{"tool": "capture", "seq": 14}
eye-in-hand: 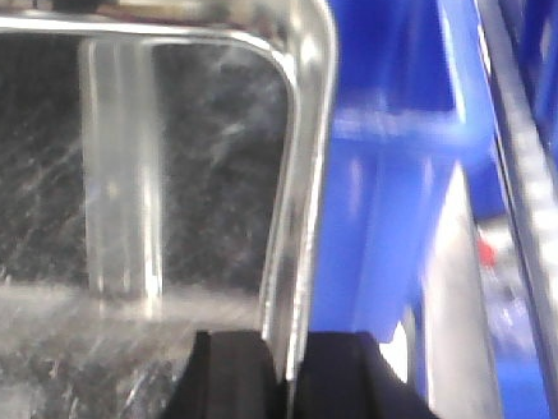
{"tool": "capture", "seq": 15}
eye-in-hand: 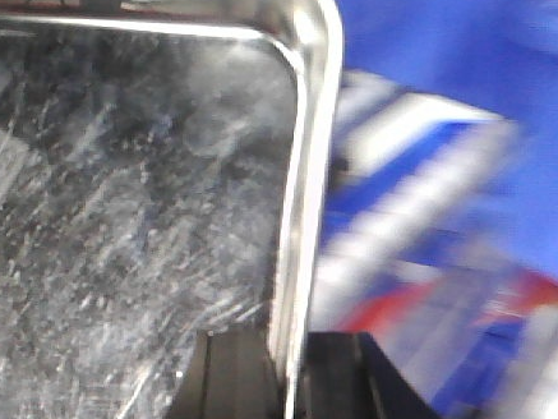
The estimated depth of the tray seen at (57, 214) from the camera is 18 cm.
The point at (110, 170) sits 18 cm from the camera.
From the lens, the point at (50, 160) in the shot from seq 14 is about 23 cm away.
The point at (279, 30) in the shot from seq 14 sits 19 cm from the camera.
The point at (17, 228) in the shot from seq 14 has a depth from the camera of 23 cm.
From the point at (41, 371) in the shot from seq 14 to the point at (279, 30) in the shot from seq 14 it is 13 cm.
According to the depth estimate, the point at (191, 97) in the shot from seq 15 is 18 cm from the camera.
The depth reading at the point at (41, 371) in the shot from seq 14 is 21 cm.
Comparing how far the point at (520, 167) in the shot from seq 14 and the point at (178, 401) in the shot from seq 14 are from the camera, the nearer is the point at (178, 401) in the shot from seq 14.
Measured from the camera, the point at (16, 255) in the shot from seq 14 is 23 cm away.
